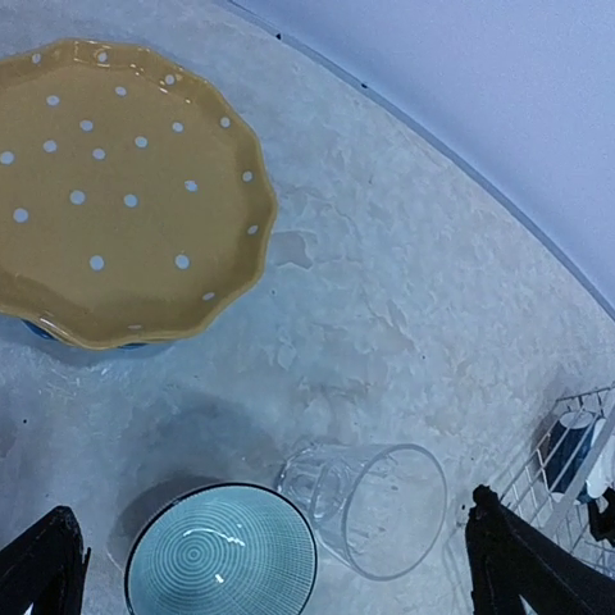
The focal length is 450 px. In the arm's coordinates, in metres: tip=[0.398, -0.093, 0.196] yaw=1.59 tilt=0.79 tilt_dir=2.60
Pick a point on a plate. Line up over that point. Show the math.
Plate: pixel (105, 205)
Spot straight below the gripper: (126, 446)
Offset right in the image ≈ -0.023 m
Offset up in the image ≈ 0.130 m
Image right, in the arm's axes = (cos(yaw), sin(yaw)) = (cos(1.59), sin(1.59)) = (-0.019, 1.000)
Image up, in the arm's axes = (-sin(yaw), cos(yaw)) = (-1.000, -0.019)
Move = offset right × image right + offset up × image up = -0.023 × (-0.019, 1.000) + 0.130 × (-1.000, -0.019) = (-0.130, -0.025) m
New position = tip + move = (0.398, -0.093) + (-0.130, -0.025) = (0.268, -0.118) m
Distance to move = √((-0.130)² + (-0.025)²) = 0.132 m
Already lined up (within 0.02 m)? 0.132 ≥ 0.02, so no
